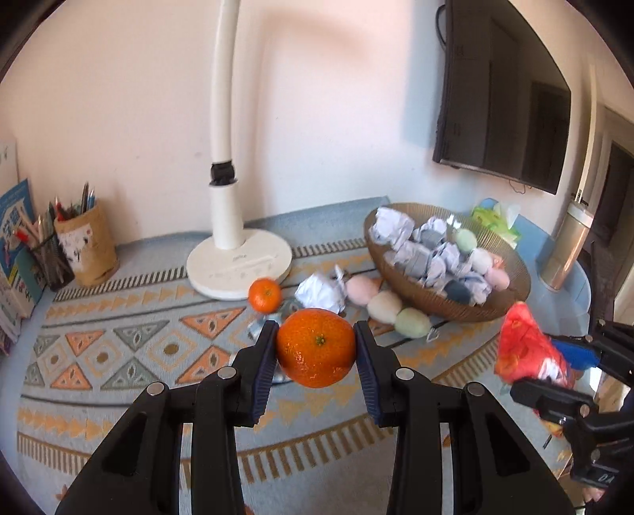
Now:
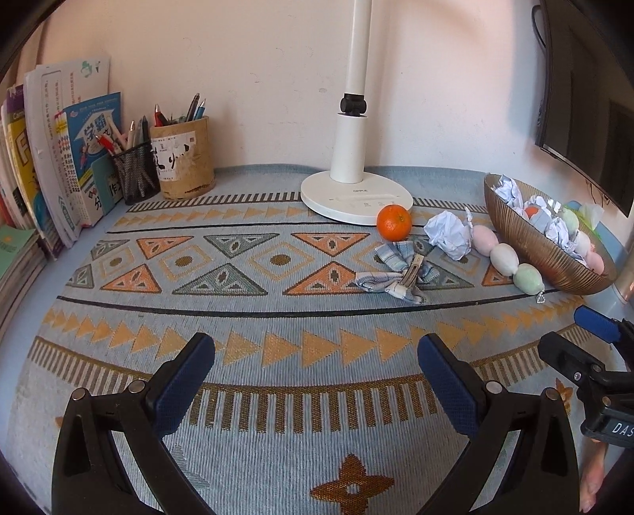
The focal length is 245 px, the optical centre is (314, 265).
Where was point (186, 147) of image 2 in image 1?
[85, 240]
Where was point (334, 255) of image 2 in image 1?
[213, 337]
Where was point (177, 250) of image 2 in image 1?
[96, 346]
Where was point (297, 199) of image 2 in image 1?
[185, 276]
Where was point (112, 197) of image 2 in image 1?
[39, 285]
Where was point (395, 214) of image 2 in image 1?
[262, 289]
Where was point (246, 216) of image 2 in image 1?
[144, 303]
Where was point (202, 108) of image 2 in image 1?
[92, 197]
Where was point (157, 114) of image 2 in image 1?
[58, 206]
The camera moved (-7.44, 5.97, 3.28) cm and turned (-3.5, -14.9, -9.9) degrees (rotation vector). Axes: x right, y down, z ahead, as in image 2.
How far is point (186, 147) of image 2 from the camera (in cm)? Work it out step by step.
Match in image 1: (85, 240)
Lens distortion: too large to triangulate
Estimated depth ≈ 28.0 cm
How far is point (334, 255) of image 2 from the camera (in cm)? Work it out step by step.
Match in image 1: (213, 337)
Lens distortion: too large to triangulate
Estimated depth ≈ 23.8 cm
